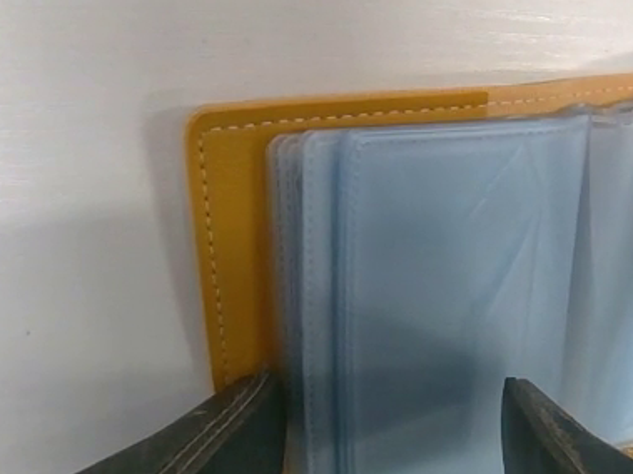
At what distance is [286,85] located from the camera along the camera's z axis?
13.7 cm

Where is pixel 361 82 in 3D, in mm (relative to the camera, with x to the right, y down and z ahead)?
(9, -29, 140)

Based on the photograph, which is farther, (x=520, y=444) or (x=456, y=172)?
(x=456, y=172)

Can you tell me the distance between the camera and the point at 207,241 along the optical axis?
140 millimetres

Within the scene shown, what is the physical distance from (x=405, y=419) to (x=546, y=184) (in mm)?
58

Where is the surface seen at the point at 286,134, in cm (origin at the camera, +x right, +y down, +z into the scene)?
(-0.5, -1.9, 13.8)

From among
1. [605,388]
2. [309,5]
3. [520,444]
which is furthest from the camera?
[605,388]

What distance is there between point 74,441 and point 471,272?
86mm

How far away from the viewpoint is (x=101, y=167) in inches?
5.20

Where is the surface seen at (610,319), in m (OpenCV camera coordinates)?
(0.070, 0.020, 0.166)

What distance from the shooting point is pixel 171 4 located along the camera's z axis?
127mm

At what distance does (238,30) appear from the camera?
13.1cm

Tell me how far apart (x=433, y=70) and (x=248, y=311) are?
2.36 inches

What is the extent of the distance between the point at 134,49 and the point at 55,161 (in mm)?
23

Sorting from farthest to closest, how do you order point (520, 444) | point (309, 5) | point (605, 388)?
point (605, 388) → point (309, 5) → point (520, 444)

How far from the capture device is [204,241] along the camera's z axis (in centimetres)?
14.0

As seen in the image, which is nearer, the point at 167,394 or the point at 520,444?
the point at 520,444

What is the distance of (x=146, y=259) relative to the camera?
139 millimetres

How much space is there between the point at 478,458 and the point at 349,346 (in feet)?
0.155

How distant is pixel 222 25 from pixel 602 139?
0.259ft

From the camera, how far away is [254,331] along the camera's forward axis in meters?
0.149

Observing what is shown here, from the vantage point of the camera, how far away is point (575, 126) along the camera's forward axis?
145 mm

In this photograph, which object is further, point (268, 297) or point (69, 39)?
point (268, 297)
